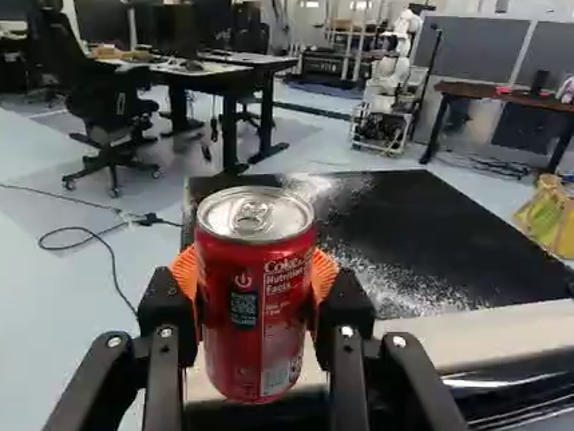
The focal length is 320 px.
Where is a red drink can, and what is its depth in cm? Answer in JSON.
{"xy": [252, 242], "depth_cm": 12.5}
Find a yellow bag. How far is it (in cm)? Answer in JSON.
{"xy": [561, 220], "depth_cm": 169.8}
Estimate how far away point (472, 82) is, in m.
2.931
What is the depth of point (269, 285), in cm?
13.6
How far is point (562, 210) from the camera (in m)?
1.697
